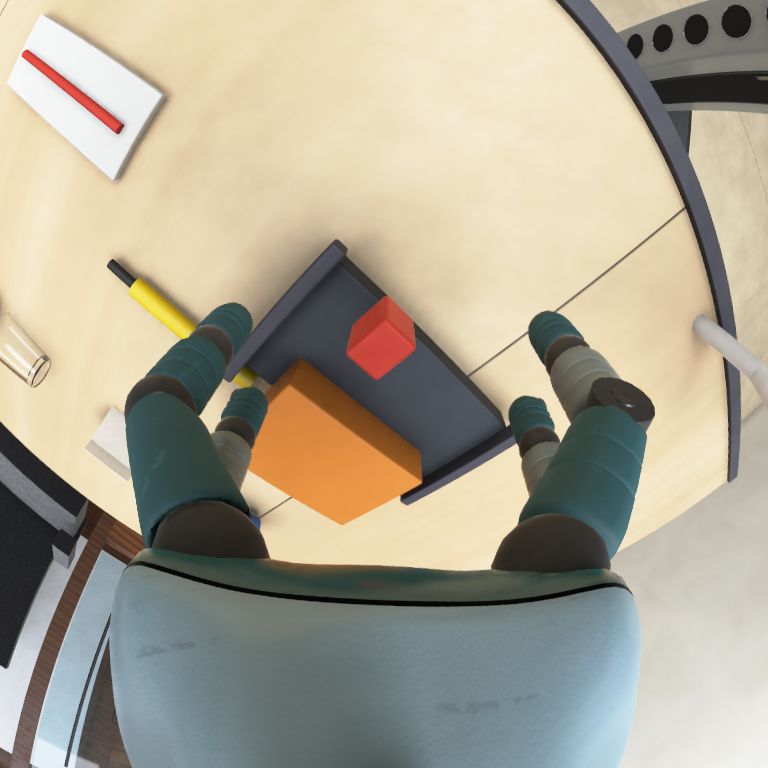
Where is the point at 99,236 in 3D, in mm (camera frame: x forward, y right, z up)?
(190, -219, 113)

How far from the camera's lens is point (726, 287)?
188mm

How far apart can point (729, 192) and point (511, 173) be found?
142.6 cm

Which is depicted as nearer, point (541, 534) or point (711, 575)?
point (541, 534)

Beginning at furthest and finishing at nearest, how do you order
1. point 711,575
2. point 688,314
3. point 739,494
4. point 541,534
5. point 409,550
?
point 739,494 → point 711,575 → point 409,550 → point 688,314 → point 541,534

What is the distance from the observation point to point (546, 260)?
20.3cm

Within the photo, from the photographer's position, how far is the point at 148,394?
0.067m

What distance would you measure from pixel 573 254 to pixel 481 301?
2.86 inches

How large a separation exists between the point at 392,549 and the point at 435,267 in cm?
34.6

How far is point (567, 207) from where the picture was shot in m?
0.181

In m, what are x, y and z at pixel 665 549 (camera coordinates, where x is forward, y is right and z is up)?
(1.337, 1.554, -0.914)

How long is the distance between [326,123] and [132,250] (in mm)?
166

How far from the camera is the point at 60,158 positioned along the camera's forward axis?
14.7 centimetres

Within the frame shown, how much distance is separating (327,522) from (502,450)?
0.740 ft

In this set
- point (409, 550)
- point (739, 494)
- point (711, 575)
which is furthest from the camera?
point (739, 494)

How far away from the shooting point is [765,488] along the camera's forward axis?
1.002 m

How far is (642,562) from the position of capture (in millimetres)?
1402

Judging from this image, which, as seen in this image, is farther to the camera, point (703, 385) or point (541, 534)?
point (703, 385)

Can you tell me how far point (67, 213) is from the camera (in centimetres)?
17.4

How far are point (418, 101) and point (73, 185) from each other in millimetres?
259

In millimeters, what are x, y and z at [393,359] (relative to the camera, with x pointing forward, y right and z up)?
(151, 4, 11)

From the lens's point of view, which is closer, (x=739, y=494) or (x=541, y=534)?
(x=541, y=534)

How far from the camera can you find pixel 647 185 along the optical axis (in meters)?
0.163
